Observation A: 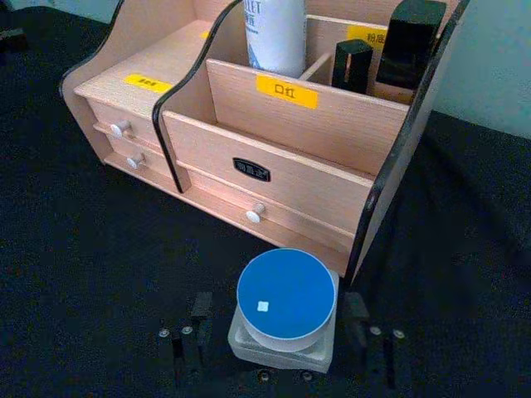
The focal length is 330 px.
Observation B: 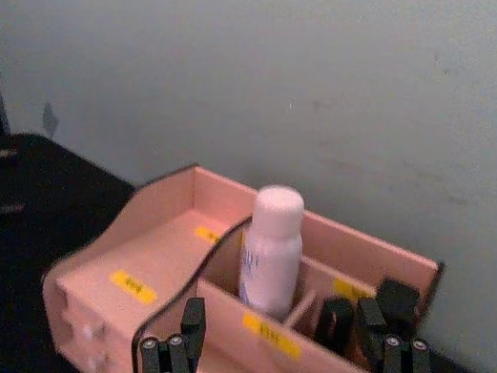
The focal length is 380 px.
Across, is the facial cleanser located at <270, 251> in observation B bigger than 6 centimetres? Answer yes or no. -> no
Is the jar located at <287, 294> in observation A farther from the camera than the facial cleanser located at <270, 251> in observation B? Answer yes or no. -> no
